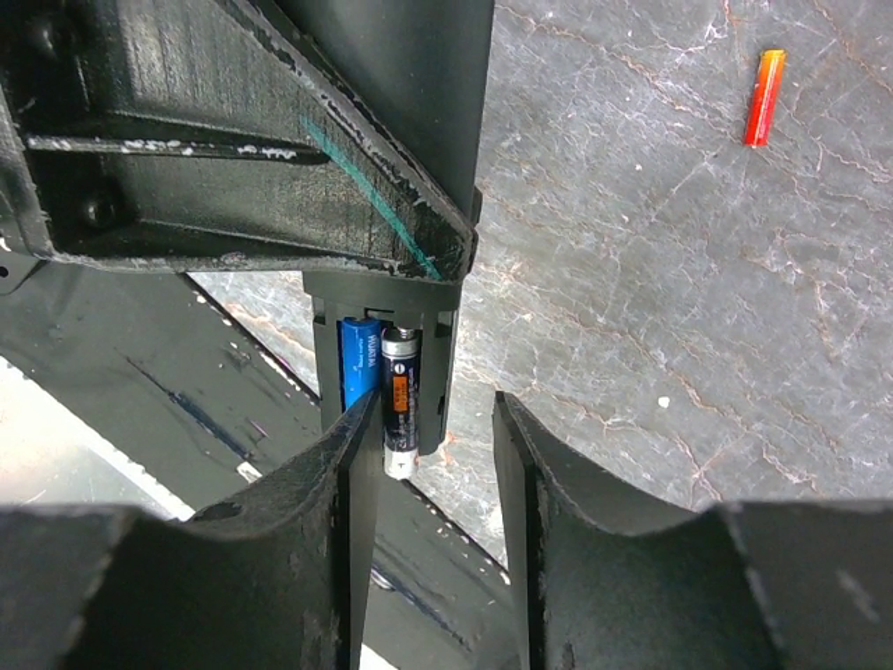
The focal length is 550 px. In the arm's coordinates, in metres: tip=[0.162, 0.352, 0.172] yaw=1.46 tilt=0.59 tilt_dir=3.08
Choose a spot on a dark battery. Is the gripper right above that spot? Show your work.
Dark battery: at (401, 398)
Going straight down, the gripper lands at: (435, 402)
Offset right in the picture ≈ -0.010 m
Offset up in the picture ≈ 0.002 m
Picture right, in the arm's axes = (cos(yaw), sin(yaw)) = (cos(1.46), sin(1.46)) = (0.111, 0.994)
Picture up, in the arm's axes = (-sin(yaw), cos(yaw)) = (-0.994, 0.111)
Move = offset right × picture right + offset up × picture up = -0.010 × (0.111, 0.994) + 0.002 × (-0.994, 0.111) = (-0.003, -0.010) m
Target = tip + move = (0.162, 0.352) + (-0.003, -0.010) = (0.159, 0.342) m
Distance to move = √((-0.003)² + (-0.010)²) = 0.010 m
Lined up (within 0.02 m)? 0.010 < 0.02, so yes
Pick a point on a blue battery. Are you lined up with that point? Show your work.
Blue battery: at (362, 366)
Going straight down, the gripper lands at: (435, 402)
Offset right in the picture ≈ -0.019 m
Offset up in the picture ≈ 0.012 m
Picture right, in the arm's axes = (cos(yaw), sin(yaw)) = (cos(1.46), sin(1.46)) = (0.111, 0.994)
Picture up, in the arm's axes = (-sin(yaw), cos(yaw)) = (-0.994, 0.111)
Move = offset right × picture right + offset up × picture up = -0.019 × (0.111, 0.994) + 0.012 × (-0.994, 0.111) = (-0.014, -0.018) m
Target = tip + move = (0.162, 0.352) + (-0.014, -0.018) = (0.148, 0.334) m
Distance to move = √((-0.014)² + (-0.018)²) = 0.023 m
Lined up (within 0.02 m)? 0.023 ≥ 0.02, so no
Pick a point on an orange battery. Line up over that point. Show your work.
Orange battery: at (763, 97)
Going straight down, the gripper lands at: (435, 402)
Offset right in the picture ≈ 0.153 m
Offset up in the picture ≈ 0.095 m
Picture right, in the arm's axes = (cos(yaw), sin(yaw)) = (cos(1.46), sin(1.46)) = (0.111, 0.994)
Picture up, in the arm's axes = (-sin(yaw), cos(yaw)) = (-0.994, 0.111)
Move = offset right × picture right + offset up × picture up = 0.153 × (0.111, 0.994) + 0.095 × (-0.994, 0.111) = (-0.077, 0.163) m
Target = tip + move = (0.162, 0.352) + (-0.077, 0.163) = (0.085, 0.515) m
Distance to move = √((-0.077)² + 0.163²) = 0.180 m
Lined up before moving (within 0.02 m)? 0.180 ≥ 0.02, so no
